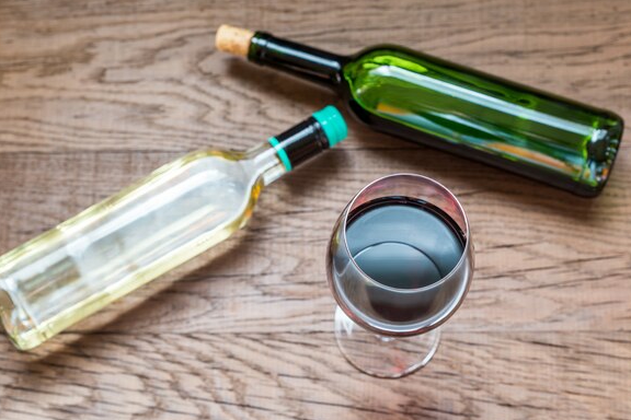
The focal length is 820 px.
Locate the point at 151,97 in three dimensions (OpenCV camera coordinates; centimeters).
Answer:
(-20, -14, 102)

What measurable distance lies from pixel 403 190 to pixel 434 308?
0.12m

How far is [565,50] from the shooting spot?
1003 millimetres

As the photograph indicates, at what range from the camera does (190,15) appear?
41.0 inches

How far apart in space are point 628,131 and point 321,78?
0.37 meters

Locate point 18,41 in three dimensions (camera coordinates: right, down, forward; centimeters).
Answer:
(-38, -22, 104)

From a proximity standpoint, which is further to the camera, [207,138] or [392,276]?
[207,138]

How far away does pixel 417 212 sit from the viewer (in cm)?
79

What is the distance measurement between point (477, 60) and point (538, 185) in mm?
173

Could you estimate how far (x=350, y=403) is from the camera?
92 centimetres

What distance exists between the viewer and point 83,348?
0.95 m

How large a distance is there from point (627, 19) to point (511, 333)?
419 millimetres

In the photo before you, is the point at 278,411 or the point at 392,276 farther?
the point at 278,411

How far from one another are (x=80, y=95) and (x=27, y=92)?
0.07m

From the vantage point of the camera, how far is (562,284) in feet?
3.08

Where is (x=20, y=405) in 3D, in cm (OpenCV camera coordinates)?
(-34, 22, 93)

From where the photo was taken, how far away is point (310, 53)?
960 mm

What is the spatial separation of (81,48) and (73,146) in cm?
13

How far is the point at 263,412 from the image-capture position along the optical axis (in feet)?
3.01

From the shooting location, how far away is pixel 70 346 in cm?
95
